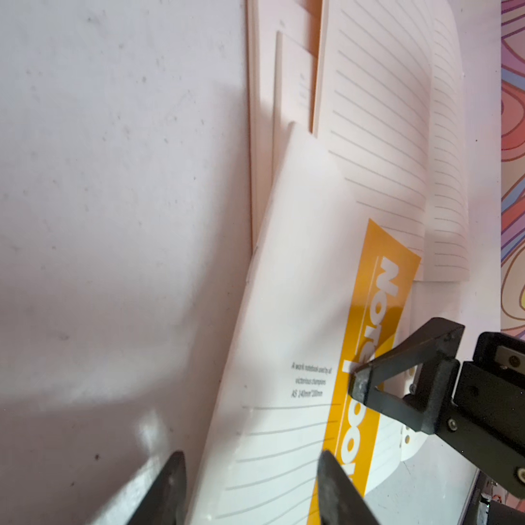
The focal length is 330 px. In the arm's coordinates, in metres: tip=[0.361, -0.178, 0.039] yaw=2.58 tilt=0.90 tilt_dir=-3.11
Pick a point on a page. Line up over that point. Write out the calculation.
Page: pixel (294, 21)
Spot straight below the gripper: (206, 445)
Gap right in the image ≈ 0.042 m
Gap up in the image ≈ 0.151 m
Image right, in the arm's axes = (cos(yaw), sin(yaw)) = (cos(2.58), sin(2.58)) = (-0.846, 0.533)
Image up, in the arm's axes = (-sin(yaw), cos(yaw)) = (-0.533, -0.846)
Move = gap right × image right + gap up × image up = 0.042 × (-0.846, 0.533) + 0.151 × (-0.533, -0.846) = (-0.116, -0.105) m
Goal = tip + move = (0.361, -0.178) + (-0.116, -0.105) = (0.245, -0.283) m
Distance to move = √((-0.116)² + (-0.105)²) = 0.156 m
Lined up before the move (within 0.02 m)? 0.156 ≥ 0.02, so no
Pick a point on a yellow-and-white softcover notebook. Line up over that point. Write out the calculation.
Yellow-and-white softcover notebook: pixel (332, 273)
Spot straight below the gripper: (206, 445)
Gap right in the image ≈ 0.064 m
Gap up in the image ≈ 0.054 m
Image right, in the arm's axes = (cos(yaw), sin(yaw)) = (cos(2.58), sin(2.58)) = (-0.846, 0.533)
Image up, in the arm's axes = (-sin(yaw), cos(yaw)) = (-0.533, -0.846)
Move = gap right × image right + gap up × image up = 0.064 × (-0.846, 0.533) + 0.054 × (-0.533, -0.846) = (-0.083, -0.012) m
Goal = tip + move = (0.361, -0.178) + (-0.083, -0.012) = (0.278, -0.190) m
Distance to move = √((-0.083)² + (-0.012)²) = 0.084 m
Lined up before the move (within 0.02 m)? 0.084 ≥ 0.02, so no
